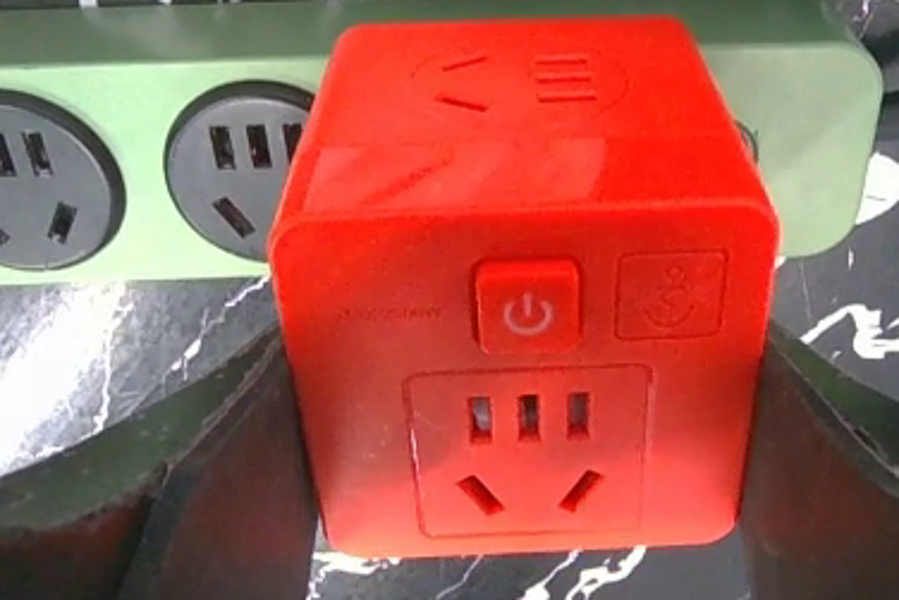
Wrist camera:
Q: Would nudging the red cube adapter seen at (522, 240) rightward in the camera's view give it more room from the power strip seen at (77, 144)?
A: yes
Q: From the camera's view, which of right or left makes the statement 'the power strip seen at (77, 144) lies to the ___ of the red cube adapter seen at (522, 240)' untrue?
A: right
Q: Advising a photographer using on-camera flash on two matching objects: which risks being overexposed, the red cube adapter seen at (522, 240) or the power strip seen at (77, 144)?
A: the red cube adapter
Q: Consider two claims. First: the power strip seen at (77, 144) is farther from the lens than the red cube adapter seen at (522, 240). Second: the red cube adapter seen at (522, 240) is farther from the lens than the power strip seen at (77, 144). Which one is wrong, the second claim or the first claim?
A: the second claim
